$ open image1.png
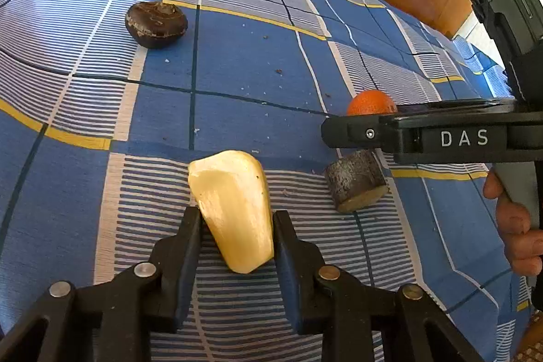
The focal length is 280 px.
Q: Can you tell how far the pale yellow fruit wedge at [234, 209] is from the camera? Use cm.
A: 10.3 centimeters
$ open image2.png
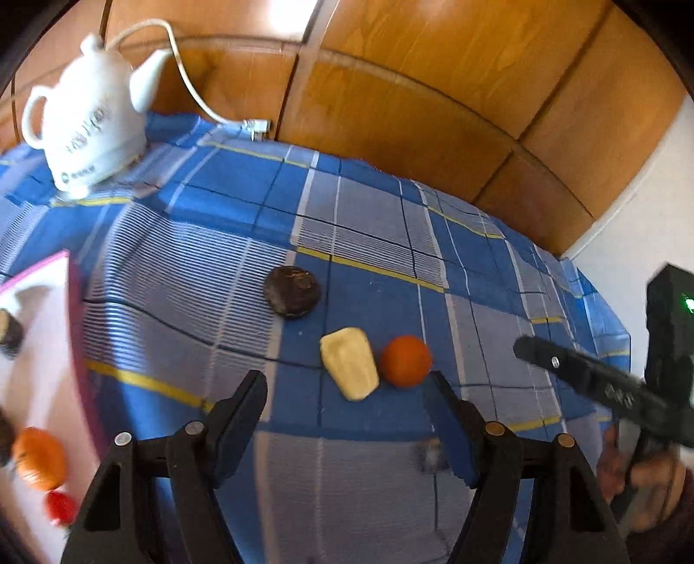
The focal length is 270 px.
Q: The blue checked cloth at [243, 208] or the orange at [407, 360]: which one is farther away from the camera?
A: the blue checked cloth
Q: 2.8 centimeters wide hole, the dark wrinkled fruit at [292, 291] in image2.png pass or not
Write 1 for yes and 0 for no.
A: 0
